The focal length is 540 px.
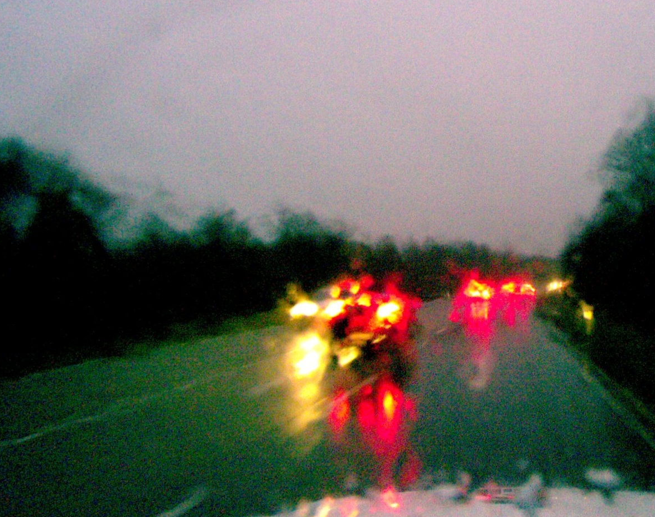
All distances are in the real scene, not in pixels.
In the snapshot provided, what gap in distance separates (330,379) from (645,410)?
5258mm

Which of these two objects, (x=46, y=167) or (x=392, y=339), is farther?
(x=46, y=167)

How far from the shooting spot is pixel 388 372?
37.6 ft

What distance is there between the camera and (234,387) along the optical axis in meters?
9.55

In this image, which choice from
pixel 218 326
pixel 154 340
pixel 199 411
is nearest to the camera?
pixel 199 411

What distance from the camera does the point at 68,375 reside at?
473 inches

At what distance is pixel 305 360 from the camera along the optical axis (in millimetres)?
11690

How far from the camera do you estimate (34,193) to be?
38357 millimetres

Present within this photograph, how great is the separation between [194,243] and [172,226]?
180cm

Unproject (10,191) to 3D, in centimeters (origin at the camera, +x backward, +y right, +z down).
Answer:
(-3769, -1698, -362)

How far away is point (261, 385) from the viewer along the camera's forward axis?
30.7ft

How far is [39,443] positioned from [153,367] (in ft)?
19.4

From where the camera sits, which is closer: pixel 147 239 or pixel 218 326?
pixel 218 326

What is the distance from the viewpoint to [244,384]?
9.63m

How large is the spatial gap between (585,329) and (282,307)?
81.8 ft

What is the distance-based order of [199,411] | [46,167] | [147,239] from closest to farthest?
[199,411] < [147,239] < [46,167]

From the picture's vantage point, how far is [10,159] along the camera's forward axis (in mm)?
37490

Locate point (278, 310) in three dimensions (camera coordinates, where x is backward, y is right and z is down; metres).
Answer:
(-37.76, -2.90, 3.36)

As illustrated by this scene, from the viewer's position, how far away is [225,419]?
677 cm

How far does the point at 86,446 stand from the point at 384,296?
689 cm

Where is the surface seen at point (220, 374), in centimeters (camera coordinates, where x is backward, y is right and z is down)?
(-1099, -186, 215)

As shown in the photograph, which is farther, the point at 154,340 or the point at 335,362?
the point at 154,340

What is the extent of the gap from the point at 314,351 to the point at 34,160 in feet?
102
